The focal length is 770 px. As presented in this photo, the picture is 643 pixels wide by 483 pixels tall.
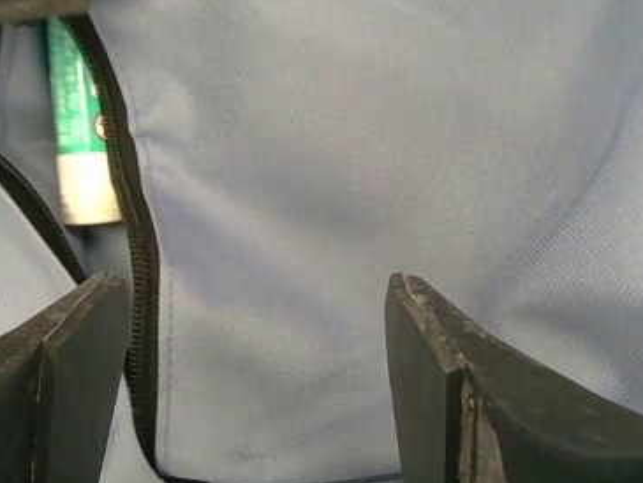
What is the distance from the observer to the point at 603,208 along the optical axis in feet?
0.562

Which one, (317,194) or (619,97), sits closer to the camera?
(619,97)

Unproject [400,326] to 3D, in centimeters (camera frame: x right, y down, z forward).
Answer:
(1.3, 1.4, 12.7)

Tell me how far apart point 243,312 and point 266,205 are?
0.095 ft

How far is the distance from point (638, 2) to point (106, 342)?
0.134 m

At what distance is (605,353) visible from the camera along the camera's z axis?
0.172 meters

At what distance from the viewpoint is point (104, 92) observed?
0.208 meters

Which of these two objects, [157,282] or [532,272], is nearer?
[532,272]

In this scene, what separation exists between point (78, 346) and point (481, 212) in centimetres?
10.6

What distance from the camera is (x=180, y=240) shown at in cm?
20.6

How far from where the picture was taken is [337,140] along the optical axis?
0.193 metres

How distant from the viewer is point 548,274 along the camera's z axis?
7.02 inches

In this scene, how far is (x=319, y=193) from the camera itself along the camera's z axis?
0.196 metres

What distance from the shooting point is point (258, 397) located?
205 millimetres

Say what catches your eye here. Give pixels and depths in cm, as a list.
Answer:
- green-and-white tube [73, 124]: 21.7 cm
- zipper track [133, 212]: 20.8 cm

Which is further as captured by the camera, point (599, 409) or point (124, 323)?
point (124, 323)

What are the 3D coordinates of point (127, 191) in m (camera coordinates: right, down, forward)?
(-0.054, -0.014, 0.209)
